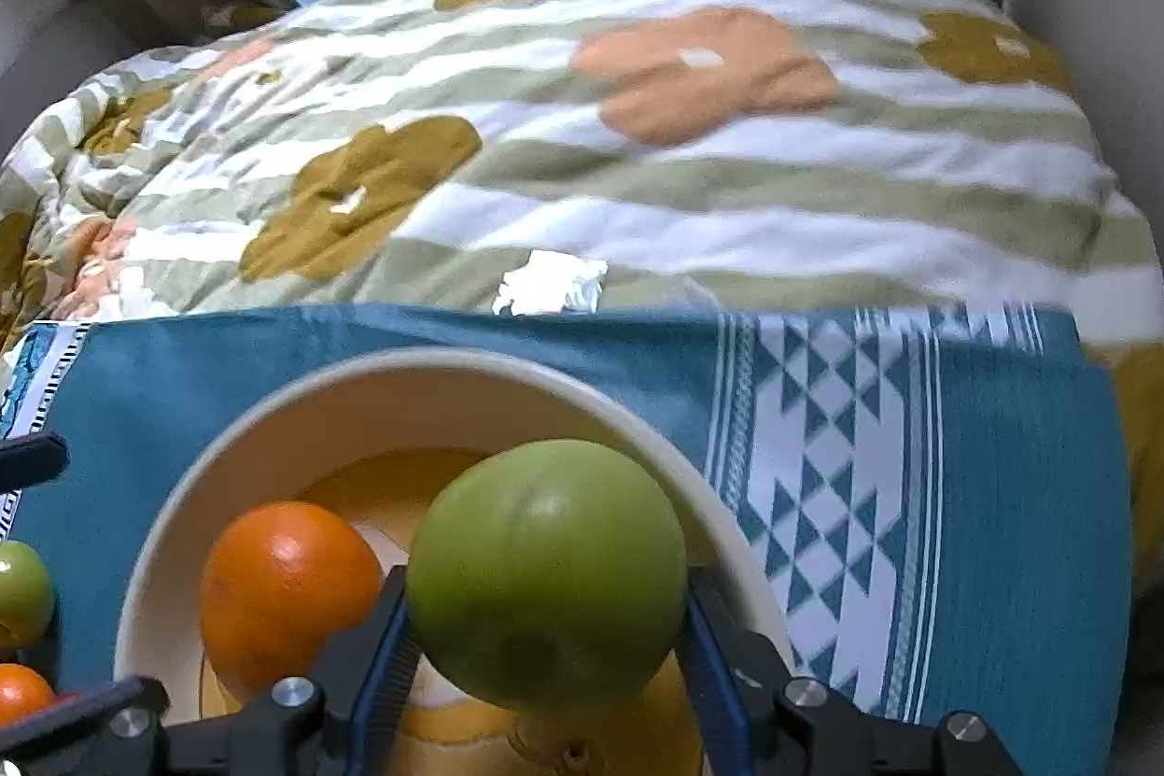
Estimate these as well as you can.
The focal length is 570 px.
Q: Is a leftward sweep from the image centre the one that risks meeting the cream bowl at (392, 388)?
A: yes
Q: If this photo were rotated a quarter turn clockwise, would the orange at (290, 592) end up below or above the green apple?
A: above
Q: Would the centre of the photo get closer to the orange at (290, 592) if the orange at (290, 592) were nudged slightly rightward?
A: yes
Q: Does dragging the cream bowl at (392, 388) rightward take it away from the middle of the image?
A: no
